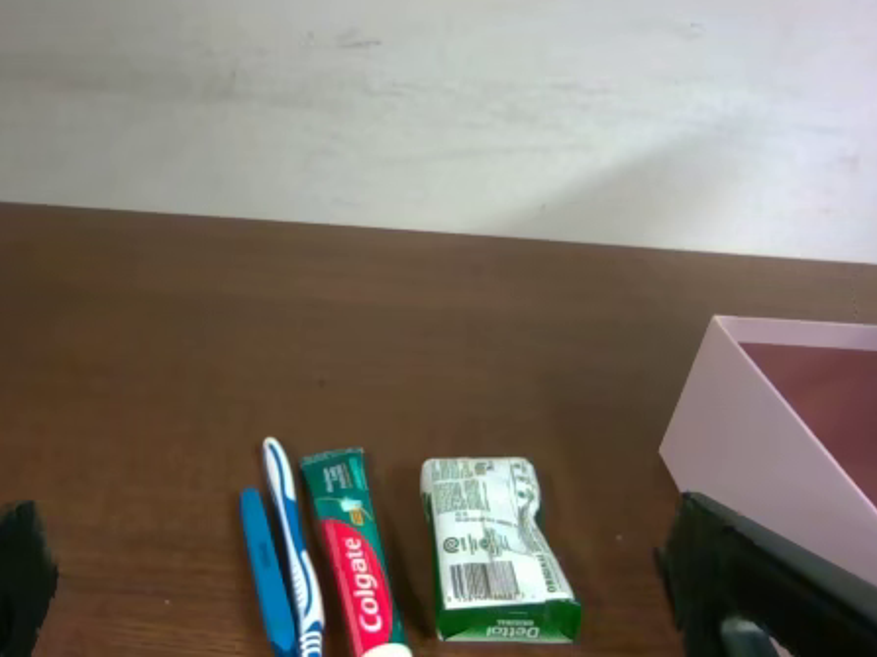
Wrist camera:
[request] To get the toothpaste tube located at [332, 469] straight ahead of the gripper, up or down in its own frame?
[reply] Down.
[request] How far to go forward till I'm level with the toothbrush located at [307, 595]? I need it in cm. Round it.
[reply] 11 centimetres.
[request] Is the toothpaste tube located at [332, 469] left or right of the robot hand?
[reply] Left.
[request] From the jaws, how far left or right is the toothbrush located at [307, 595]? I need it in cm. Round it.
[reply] 2 centimetres to the left.
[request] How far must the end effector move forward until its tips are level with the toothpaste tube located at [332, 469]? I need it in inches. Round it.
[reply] 7 inches.
